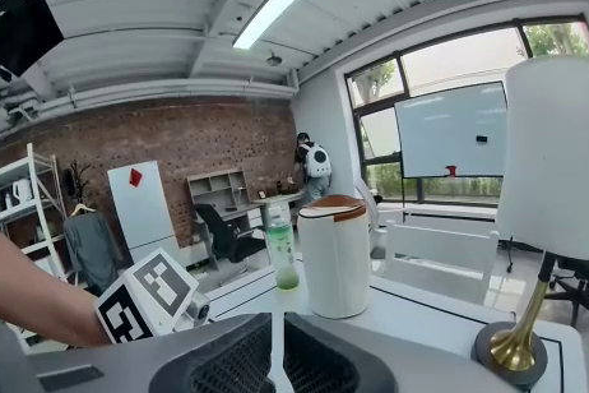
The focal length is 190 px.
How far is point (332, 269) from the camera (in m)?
0.33
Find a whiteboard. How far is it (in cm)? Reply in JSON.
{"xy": [443, 142], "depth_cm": 156.9}
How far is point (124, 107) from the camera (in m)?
2.05
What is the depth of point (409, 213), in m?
2.23
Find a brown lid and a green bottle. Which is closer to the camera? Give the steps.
Brown lid: pixel (343, 208), depth ≈ 32.4 cm
Green bottle: pixel (278, 232), depth ≈ 46.2 cm
Comparison: 32.4 < 46.2
Answer: brown lid
